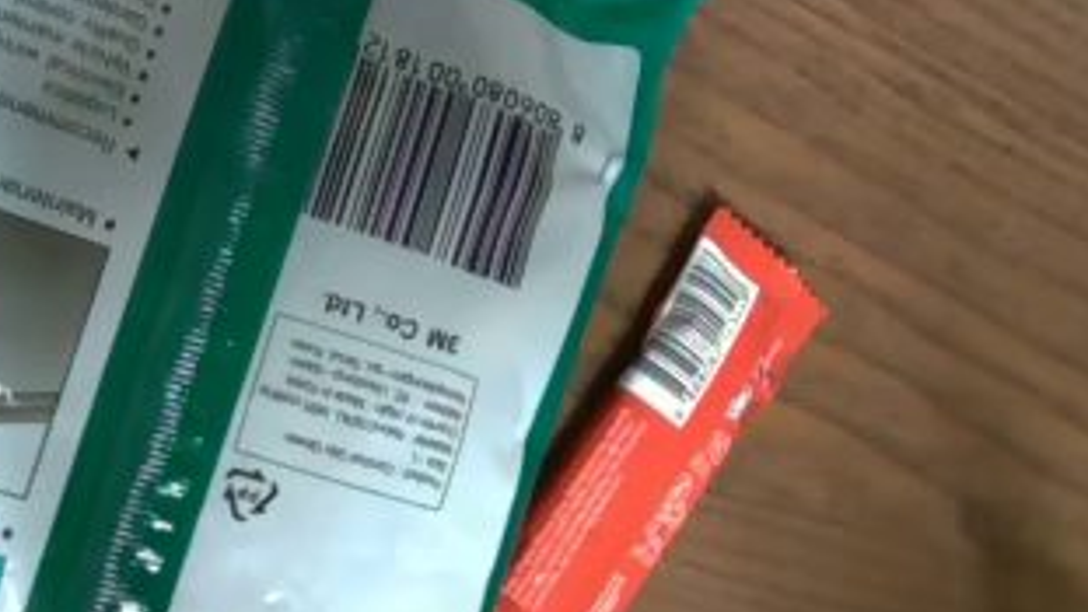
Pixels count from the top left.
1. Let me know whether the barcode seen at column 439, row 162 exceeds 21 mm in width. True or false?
true
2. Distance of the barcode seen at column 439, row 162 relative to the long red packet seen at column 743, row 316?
approx. 69 mm
